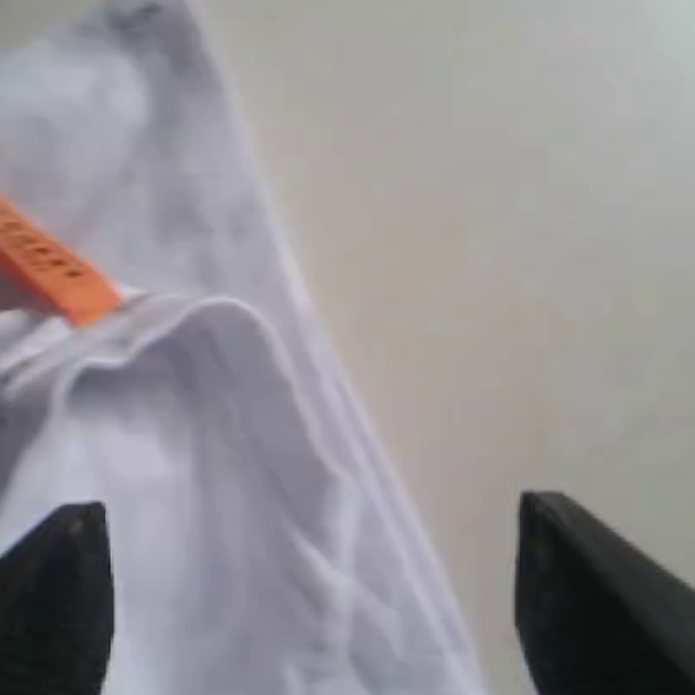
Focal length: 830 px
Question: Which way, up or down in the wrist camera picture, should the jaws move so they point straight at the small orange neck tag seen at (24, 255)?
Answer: Move the hand up.

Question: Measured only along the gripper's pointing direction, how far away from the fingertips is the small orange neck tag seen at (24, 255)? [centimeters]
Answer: About 8.6 cm.

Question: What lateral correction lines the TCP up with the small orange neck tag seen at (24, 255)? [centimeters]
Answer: For the small orange neck tag seen at (24, 255): 6.5 cm to the left.

